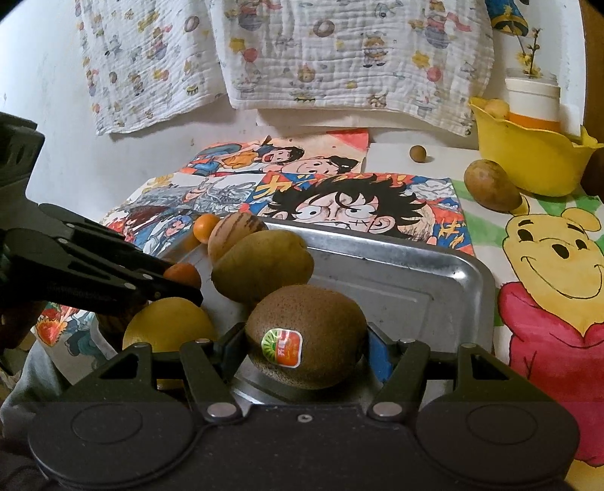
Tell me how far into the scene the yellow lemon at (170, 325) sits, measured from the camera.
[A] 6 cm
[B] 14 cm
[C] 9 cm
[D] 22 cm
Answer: B
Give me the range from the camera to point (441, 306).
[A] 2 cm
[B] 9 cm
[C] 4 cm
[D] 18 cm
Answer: D
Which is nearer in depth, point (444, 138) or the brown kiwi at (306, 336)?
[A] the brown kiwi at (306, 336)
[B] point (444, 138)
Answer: A
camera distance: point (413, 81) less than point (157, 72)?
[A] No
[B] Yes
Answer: B
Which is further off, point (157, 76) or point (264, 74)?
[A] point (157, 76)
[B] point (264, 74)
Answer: A
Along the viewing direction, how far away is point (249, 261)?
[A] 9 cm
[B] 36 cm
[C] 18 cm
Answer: C
